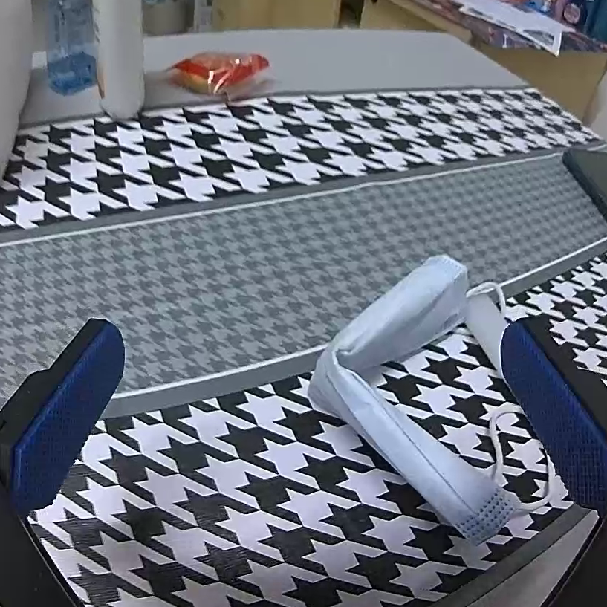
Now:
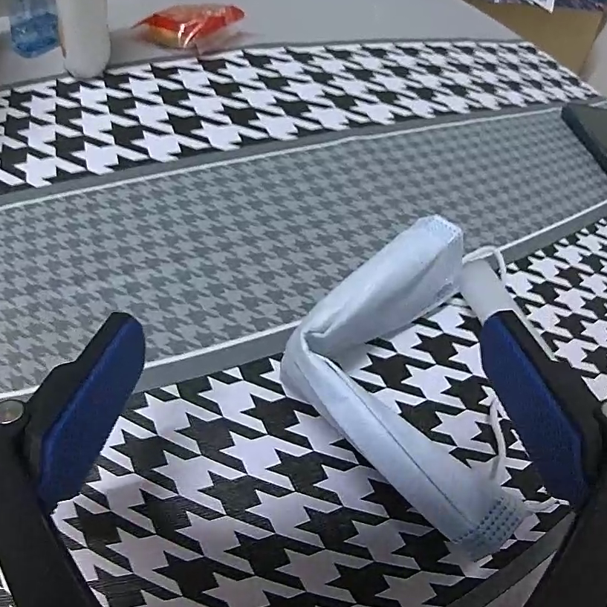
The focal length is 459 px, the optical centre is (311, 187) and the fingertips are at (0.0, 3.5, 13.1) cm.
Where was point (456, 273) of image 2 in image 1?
[461, 305]
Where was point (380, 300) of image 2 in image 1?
[396, 326]
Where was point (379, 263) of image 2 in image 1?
[395, 295]
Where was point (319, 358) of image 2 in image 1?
[348, 372]
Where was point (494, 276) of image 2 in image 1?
[495, 309]
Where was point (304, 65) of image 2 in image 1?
[325, 113]
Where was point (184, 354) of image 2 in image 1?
[223, 372]
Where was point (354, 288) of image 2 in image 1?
[374, 315]
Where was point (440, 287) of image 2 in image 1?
[447, 317]
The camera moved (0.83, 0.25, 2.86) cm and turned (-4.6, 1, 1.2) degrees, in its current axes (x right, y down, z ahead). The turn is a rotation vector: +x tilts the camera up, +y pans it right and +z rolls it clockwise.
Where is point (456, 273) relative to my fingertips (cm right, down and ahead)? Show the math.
Same point in image 1: (461, 305)
Lens distortion: too large to triangulate
Estimated depth ≈ 18.5 cm
Right of the camera ≈ 6.2 cm
Down from the camera ≈ 3.6 cm
Offset = (right, down, depth) - fingertips = (6.2, 3.6, 18.5) - (0.0, 3.5, 13.1) = (6.2, 0.1, 5.4) cm
Between the fingers? no
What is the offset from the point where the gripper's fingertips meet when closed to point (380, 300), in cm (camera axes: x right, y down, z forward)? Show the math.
Same point in image 1: (396, 326)
Lens distortion: too large to triangulate
Estimated depth ≈ 14.5 cm
Right of the camera = (x - centre x) * depth / focal length = (380 - 311) * 14.5 / 459 = 2.2 cm
Down from the camera = (y - centre y) * depth / focal length = (300 - 187) * 14.5 / 459 = 3.6 cm
Offset = (right, down, depth) - fingertips = (2.2, 3.6, 14.5) - (0.0, 3.5, 13.1) = (2.2, 0.1, 1.4) cm
Between the fingers? maybe
